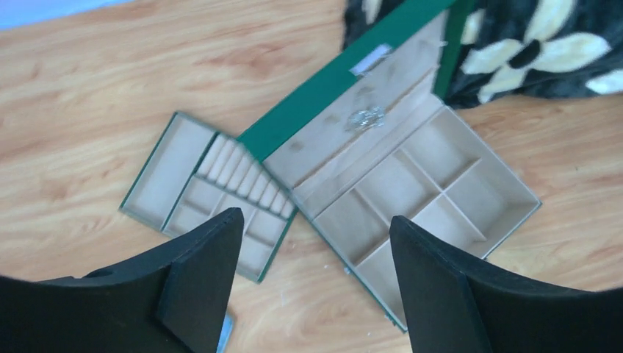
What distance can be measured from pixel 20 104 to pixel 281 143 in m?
0.494

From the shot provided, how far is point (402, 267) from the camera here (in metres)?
0.126

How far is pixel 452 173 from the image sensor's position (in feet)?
1.439

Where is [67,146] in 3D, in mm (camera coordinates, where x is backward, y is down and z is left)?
(-460, -48, 367)

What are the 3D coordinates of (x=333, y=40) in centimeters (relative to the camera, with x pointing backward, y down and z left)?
(-48.1, -21.2, -2.4)

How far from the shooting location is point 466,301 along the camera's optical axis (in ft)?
0.240

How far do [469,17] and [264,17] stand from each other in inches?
11.94

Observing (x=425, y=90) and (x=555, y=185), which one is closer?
(x=425, y=90)

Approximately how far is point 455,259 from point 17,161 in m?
0.605

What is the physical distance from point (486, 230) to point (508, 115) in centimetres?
17.4

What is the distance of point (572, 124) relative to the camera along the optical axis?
0.454m

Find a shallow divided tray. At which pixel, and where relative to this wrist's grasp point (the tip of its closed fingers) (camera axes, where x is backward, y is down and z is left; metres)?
[214, 191], offset (-0.298, -0.002, 0.145)

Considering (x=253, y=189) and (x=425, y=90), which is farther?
(x=253, y=189)

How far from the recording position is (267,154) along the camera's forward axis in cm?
22.8

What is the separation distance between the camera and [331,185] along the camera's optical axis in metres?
0.384

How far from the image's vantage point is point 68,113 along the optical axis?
468 mm

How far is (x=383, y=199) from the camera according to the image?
434 millimetres

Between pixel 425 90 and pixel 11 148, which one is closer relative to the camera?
pixel 425 90
